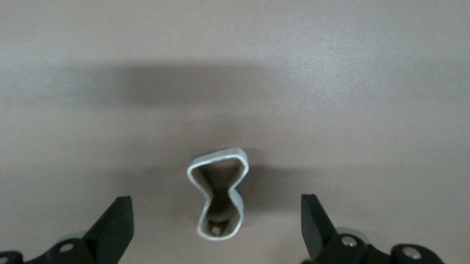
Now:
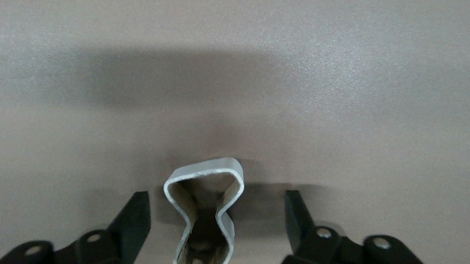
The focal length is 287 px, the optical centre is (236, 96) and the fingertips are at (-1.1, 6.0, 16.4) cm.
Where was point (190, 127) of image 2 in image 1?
[203, 125]
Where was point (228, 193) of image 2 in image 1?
[236, 173]
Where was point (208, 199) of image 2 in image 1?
[221, 178]
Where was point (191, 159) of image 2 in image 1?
[204, 150]
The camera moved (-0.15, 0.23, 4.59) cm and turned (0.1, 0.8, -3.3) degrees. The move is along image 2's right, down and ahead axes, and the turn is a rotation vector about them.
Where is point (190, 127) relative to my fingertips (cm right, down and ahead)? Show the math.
Same point in image 1: (203, 125)
Lens distortion: small
With the camera's turn undone = (203, 125) rotated by (-0.1, -0.8, 3.3) degrees = (197, 123)
Parallax in x = 197 - 190 = 7 px, too small to triangulate
Estimated depth ≈ 15.0 cm
Right of the camera = (x - centre x) × depth / focal length = (190 - 236) × 15.0 / 287 = -2.4 cm
Down from the camera = (y - centre y) × depth / focal length = (127 - 96) × 15.0 / 287 = 1.6 cm
Offset = (right, down, depth) - fingertips = (-2.4, 1.6, 15.0) - (-1.1, 6.0, 16.4) = (-1.3, -4.4, -1.4) cm
Would the fingertips close on that exact spot? no
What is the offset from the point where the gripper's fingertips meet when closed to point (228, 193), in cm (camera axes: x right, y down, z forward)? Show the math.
Same point in image 1: (236, 173)
Lens distortion: small
With the camera's turn undone = (236, 173) rotated by (-0.1, -0.8, 3.3) degrees = (228, 173)
Parallax in y = 173 - 193 = -20 px
Pixels from centre = 173 - 96 = 77 px
Depth = (focal length × move down - pixels from centre × move ahead) / parallax = (287 × 0.23 - 77 × 4.59) / (-20) = (66.01 - 353.43) / (-20) = -287.42 / (-20) = 14.4 cm
Right of the camera = (x - centre x) × depth / focal length = (228 - 236) × 14.4 / 287 = -0.4 cm
Down from the camera = (y - centre y) × depth / focal length = (193 - 96) × 14.4 / 287 = 4.9 cm
Offset = (right, down, depth) - fingertips = (-0.4, 4.9, 14.4) - (-1.1, 6.0, 16.4) = (0.7, -1.1, -2.0) cm
Would the fingertips close on that exact spot? maybe
